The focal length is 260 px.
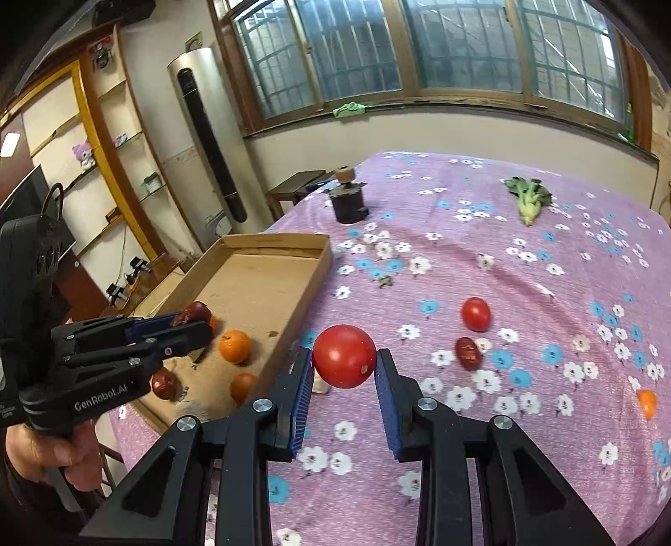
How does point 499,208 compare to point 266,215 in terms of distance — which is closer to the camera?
point 499,208

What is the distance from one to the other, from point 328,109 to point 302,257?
1.511 m

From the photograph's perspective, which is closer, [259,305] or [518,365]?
[518,365]

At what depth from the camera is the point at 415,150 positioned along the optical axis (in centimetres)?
121.3

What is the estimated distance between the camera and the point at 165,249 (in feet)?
5.502

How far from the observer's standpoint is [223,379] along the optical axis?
24.4 cm

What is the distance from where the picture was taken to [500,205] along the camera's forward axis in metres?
0.378

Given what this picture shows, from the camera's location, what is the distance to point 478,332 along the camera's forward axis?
22.5 centimetres

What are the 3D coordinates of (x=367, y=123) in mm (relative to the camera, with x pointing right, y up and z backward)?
(144, 935, -1242)

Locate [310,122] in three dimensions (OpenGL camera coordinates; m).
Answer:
(-0.205, 1.078, -1.419)

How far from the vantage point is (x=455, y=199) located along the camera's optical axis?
1.376 ft

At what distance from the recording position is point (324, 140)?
1.468 metres

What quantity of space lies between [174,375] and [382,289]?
0.277m

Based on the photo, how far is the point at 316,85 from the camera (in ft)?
4.253

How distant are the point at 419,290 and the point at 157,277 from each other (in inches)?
71.27

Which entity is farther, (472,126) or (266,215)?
(266,215)

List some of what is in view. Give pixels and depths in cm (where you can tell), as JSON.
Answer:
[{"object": "small orange", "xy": [647, 403]}, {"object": "tray", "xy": [319, 265], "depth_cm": 30.8}, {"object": "red tomato", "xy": [345, 356], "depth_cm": 10.8}]

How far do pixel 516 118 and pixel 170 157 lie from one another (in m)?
2.243
